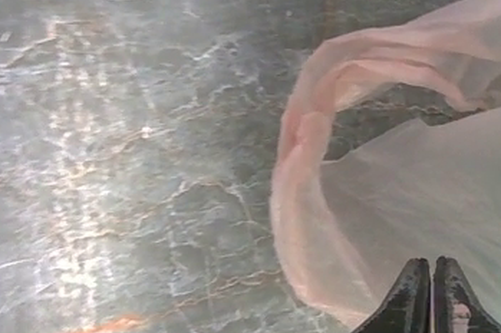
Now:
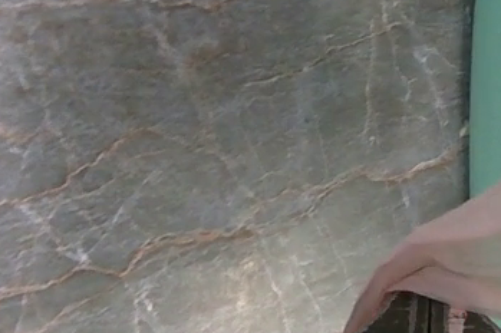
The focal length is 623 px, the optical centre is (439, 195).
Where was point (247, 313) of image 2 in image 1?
hidden
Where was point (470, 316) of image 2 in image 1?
on the gripper
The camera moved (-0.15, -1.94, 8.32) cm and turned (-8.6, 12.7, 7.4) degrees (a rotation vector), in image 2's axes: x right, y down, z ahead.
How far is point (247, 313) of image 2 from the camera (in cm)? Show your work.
Same point in image 1: hidden, so can't triangulate
Depth by eye ≈ 16.2 cm
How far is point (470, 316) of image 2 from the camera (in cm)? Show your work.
Same point in image 1: it moves with the camera, so can't triangulate
Depth by eye ≈ 10.7 cm
